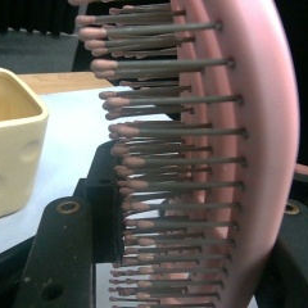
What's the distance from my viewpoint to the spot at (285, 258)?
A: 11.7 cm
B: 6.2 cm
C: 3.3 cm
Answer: B
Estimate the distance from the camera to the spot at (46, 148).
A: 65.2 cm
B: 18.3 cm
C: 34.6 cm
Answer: C
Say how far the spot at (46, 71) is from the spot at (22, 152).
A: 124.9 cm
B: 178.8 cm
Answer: B
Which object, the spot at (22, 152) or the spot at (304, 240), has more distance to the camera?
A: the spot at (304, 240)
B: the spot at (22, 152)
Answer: B
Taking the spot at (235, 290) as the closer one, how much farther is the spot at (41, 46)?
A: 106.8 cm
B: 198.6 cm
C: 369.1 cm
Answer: B
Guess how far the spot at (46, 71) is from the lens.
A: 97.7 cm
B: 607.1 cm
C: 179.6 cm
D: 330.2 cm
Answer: C
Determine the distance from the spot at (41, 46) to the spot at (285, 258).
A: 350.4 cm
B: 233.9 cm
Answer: B
